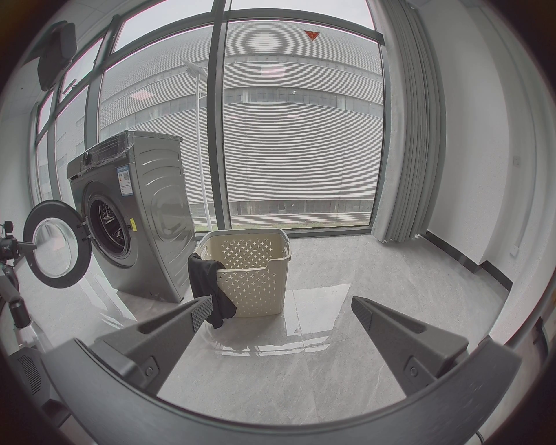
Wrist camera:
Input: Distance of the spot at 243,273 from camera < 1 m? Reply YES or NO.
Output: YES
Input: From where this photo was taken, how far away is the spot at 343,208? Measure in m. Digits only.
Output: 1.37
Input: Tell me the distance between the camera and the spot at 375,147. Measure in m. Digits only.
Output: 1.16
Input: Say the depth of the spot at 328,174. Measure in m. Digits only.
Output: 1.23
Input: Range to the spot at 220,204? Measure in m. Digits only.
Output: 1.11
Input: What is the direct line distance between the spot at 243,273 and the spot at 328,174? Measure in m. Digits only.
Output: 1.08
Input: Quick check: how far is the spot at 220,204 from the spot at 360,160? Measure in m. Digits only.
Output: 1.26
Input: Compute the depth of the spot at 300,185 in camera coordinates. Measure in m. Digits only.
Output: 1.25
